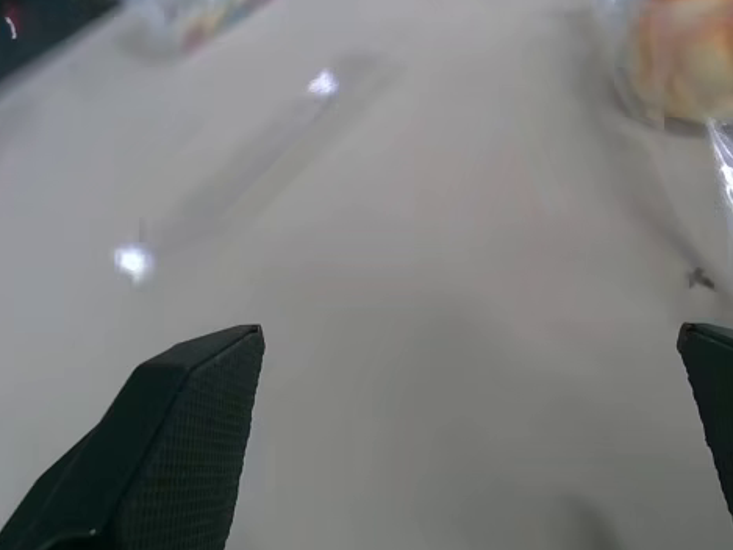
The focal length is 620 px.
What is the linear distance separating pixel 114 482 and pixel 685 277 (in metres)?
0.146

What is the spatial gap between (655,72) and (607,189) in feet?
0.167

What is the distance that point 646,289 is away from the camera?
0.160 m

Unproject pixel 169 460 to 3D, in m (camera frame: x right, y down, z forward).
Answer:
(-0.021, 0.020, 0.067)

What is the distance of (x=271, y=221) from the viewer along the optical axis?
24.5 centimetres

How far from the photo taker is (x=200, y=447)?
7.5cm

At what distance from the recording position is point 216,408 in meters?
0.082

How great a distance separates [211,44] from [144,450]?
40.9cm

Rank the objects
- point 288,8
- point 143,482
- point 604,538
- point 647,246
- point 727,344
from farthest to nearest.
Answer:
point 288,8
point 647,246
point 604,538
point 727,344
point 143,482

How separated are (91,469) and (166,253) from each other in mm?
204

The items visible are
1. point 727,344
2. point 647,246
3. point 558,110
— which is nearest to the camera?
point 727,344

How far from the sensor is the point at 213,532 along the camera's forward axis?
0.262ft

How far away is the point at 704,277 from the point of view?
15.5 centimetres

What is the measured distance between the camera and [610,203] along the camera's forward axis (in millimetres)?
187

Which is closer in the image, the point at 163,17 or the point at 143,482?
the point at 143,482

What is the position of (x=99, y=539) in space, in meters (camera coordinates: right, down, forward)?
(-0.024, 0.024, 0.057)

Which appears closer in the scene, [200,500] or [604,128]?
[200,500]

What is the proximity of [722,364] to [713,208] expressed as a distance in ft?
0.331

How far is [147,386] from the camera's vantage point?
0.241 feet

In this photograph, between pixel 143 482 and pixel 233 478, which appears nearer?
pixel 143 482

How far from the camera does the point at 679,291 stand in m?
0.155

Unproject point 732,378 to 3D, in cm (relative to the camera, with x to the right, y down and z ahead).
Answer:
(5.1, 1.4, 8.2)

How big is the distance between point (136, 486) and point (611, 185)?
17.2 cm
